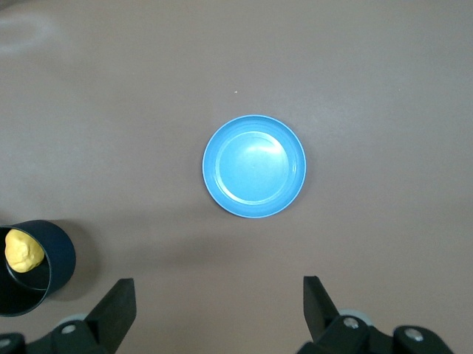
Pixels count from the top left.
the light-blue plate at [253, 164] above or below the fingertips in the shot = above
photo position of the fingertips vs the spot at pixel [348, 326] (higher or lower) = higher
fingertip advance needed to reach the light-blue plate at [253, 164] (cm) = 40.1
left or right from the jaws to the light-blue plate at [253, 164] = right
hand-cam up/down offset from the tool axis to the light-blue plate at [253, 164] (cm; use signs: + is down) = -4.1
